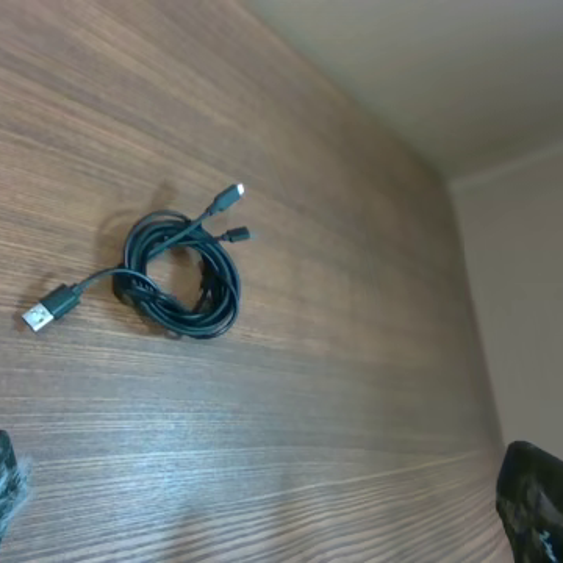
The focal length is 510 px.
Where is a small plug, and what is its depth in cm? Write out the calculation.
Position in the image: (57, 304)
Endpoints: (29, 324), (75, 289)
Apparent size = √((75 - 29)² + (324 - 289)²) = 58 px
Actual size ≈ 3.1 cm
Depth = focal length · actual size / apparent size = 510 · 3.1 / 58 = 27.3 cm
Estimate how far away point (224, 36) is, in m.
0.515
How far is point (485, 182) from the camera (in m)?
0.969
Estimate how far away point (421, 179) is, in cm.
88.8
